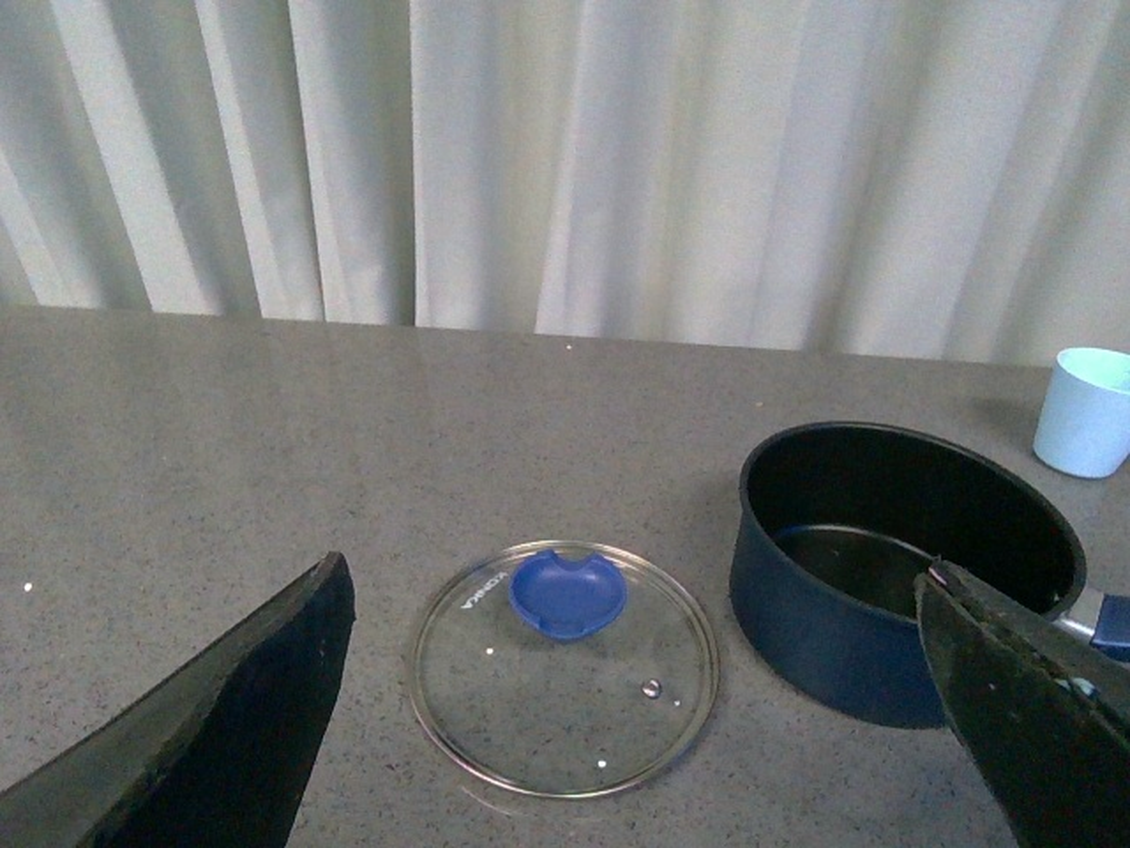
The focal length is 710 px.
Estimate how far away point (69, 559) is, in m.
0.451
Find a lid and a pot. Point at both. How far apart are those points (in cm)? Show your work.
Lid: at (560, 663), depth ≈ 38.3 cm
Pot: at (901, 564), depth ≈ 45.5 cm
Gap across the image ≈ 22.4 cm
Depth gap = 45.5 - 38.3 = 7.2 cm
Total distance = √(gap across the image² + depth gap²) = √(22.4² + 7.2²) = 23.5 cm
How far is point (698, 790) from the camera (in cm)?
32.4
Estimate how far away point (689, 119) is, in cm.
63.3
